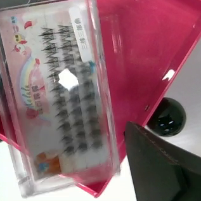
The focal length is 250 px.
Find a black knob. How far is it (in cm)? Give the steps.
Pixel: (166, 116)
Edge pixels: (155, 110), (182, 128)
Apparent size = √((182 − 155)² + (128 − 110)²) = 32 px
Physical size ≈ 2.4 cm
Distance from the camera = focal length × physical size / apparent size = 250 × 2.4 / 32 = 18.8 cm
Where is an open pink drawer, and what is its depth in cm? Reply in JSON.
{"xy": [151, 32], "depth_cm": 19.7}
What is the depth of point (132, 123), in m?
0.136
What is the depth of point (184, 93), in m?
0.303
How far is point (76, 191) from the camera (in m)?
0.383
